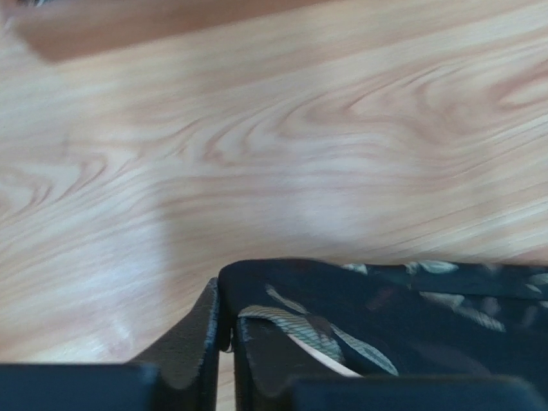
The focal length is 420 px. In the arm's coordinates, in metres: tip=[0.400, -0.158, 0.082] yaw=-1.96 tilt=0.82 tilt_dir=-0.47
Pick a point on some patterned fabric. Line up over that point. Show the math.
Patterned fabric: at (425, 317)
Where the gripper would land: (217, 265)
Offset right in the image ~ 0.114 m
Offset up in the image ~ -0.028 m
Image right, in the arm's axes = (cos(yaw), sin(yaw)) = (cos(-1.96), sin(-1.96)) = (-0.379, -0.925)
Image up, in the arm's axes = (-sin(yaw), cos(yaw)) = (0.925, -0.379)
Move = offset right * image right + offset up * image up = 0.114 * (-0.379, -0.925) + (-0.028) * (0.925, -0.379) = (-0.069, -0.095) m
New position = tip + move = (0.400, -0.158) + (-0.069, -0.095) = (0.331, -0.253) m
Length of the move = sqrt((-0.069)**2 + (-0.095)**2) = 0.117 m
Already lined up (within 0.02 m)? 0.117 >= 0.02, so no
